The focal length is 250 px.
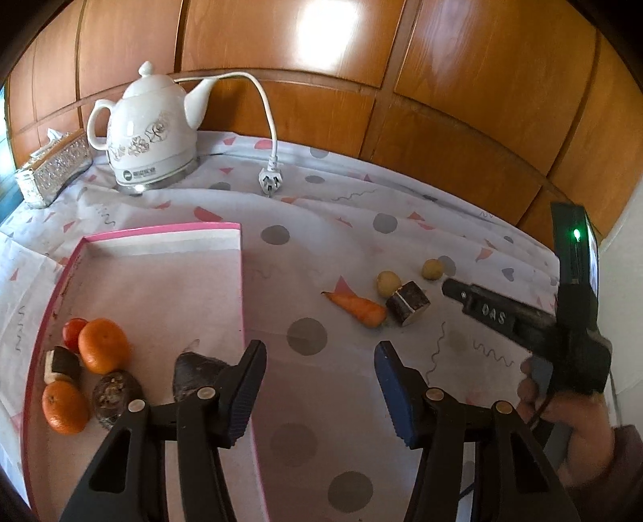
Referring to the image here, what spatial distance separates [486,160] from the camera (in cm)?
33.8

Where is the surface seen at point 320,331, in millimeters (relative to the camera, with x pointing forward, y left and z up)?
(189, -1, -40)

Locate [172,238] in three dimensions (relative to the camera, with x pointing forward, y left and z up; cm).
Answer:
(20.1, 13.8, 3.9)

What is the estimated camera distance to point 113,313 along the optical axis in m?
0.154

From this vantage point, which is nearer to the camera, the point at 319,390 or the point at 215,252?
the point at 319,390

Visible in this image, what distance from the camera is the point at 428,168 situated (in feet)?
1.245

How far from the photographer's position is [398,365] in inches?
3.73

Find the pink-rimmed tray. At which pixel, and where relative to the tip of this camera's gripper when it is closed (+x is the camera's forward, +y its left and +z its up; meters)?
[161, 237], offset (0.067, 0.149, 0.075)

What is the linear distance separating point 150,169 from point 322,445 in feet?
1.224

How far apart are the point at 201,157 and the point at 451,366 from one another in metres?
0.465

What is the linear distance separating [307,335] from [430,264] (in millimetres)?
165

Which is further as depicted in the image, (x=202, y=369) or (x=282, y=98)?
(x=282, y=98)

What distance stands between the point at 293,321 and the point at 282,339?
0.019 m

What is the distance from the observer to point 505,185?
1.179 ft

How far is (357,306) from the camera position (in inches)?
7.98

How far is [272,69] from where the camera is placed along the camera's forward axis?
28.8cm

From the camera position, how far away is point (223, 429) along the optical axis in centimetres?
6.1

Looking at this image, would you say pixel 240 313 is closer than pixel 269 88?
Yes

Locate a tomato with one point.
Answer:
[73, 329]
